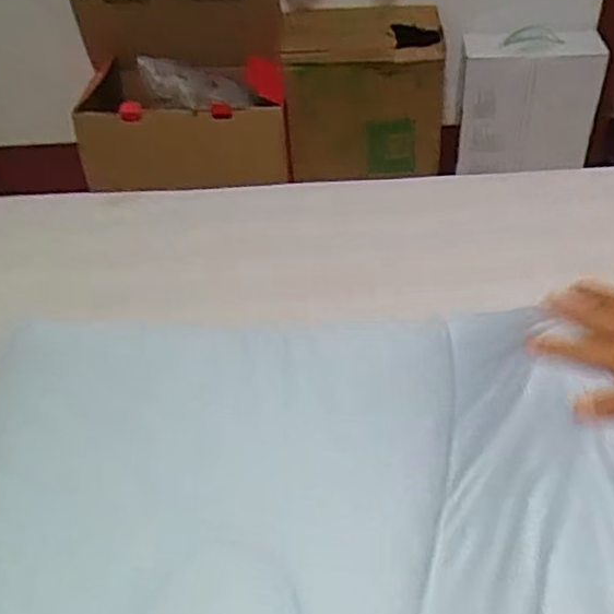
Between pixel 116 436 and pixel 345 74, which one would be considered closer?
pixel 116 436

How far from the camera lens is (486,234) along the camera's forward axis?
73.4 cm

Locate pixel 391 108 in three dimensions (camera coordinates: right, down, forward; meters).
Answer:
(0.175, -0.410, 1.434)

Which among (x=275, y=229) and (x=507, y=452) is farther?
(x=275, y=229)

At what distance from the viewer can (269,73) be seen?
57.31 inches

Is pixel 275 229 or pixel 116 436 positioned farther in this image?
pixel 275 229

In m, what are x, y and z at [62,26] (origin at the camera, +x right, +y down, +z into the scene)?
(-0.581, -0.667, 1.657)

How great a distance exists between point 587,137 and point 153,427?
1467 mm

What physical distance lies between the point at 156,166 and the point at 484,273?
1076mm

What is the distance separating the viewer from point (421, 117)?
1.449 meters

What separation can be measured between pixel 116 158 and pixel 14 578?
4.213 feet

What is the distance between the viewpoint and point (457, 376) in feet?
1.751

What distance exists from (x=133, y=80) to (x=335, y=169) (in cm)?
48.8

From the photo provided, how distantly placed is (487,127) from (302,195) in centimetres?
90.1

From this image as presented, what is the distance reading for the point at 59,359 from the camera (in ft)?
1.700

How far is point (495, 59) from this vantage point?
4.692ft

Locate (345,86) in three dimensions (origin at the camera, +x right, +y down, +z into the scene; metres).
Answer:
(0.079, -0.450, 1.418)

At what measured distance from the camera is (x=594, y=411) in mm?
526

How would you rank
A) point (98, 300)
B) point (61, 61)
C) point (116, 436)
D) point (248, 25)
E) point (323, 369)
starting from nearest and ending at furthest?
1. point (116, 436)
2. point (323, 369)
3. point (98, 300)
4. point (248, 25)
5. point (61, 61)

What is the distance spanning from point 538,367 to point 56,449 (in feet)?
1.191

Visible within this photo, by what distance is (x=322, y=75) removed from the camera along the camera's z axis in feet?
4.593

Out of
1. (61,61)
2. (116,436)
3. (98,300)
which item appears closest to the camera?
(116,436)

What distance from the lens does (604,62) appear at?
4.797ft
